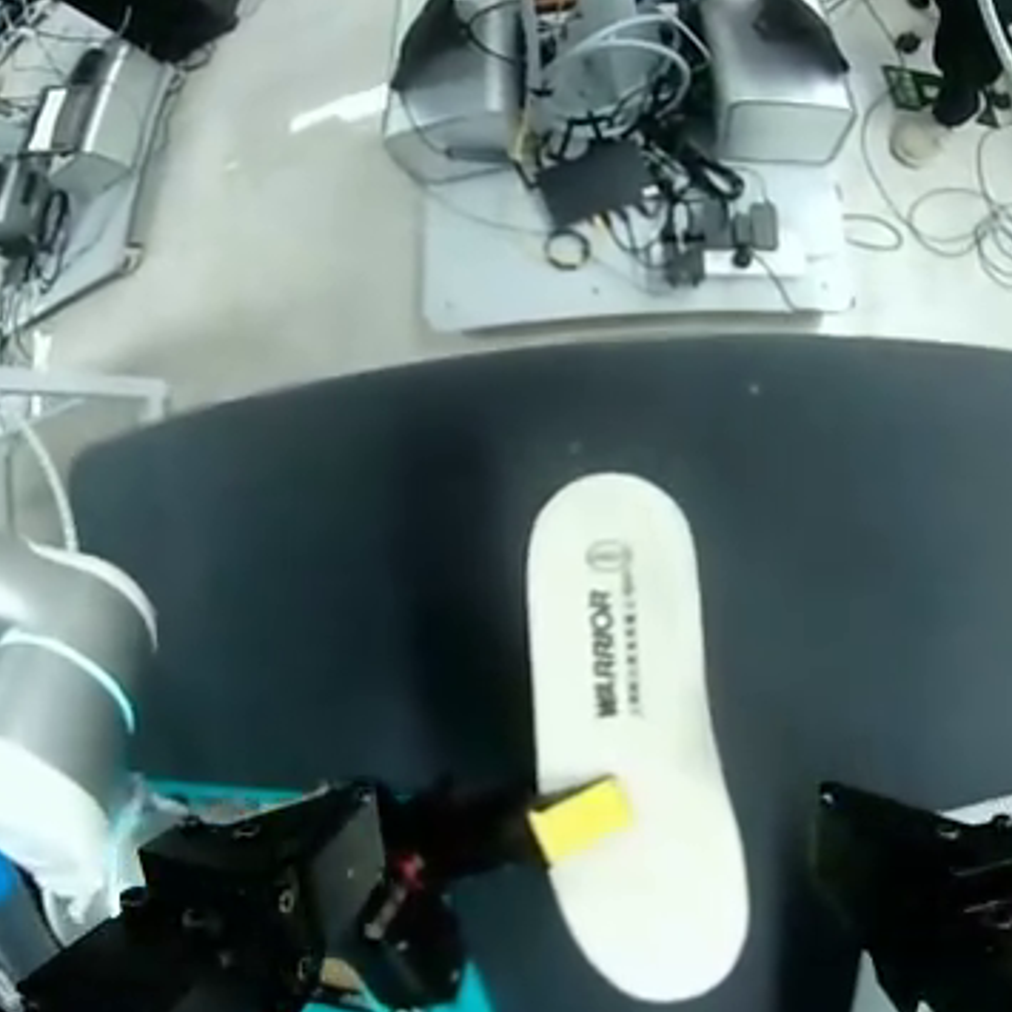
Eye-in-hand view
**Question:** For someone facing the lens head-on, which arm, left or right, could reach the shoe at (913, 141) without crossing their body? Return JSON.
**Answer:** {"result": "left"}

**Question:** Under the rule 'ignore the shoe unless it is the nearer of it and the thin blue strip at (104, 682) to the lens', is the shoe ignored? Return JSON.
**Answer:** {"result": "yes"}

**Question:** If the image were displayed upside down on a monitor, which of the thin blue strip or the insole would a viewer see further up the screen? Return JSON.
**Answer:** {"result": "the insole"}

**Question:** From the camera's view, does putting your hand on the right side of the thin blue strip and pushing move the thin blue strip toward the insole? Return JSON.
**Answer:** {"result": "no"}

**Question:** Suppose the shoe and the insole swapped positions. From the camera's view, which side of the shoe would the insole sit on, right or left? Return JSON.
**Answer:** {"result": "right"}

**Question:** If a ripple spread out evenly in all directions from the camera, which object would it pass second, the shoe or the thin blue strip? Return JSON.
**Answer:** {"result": "the shoe"}

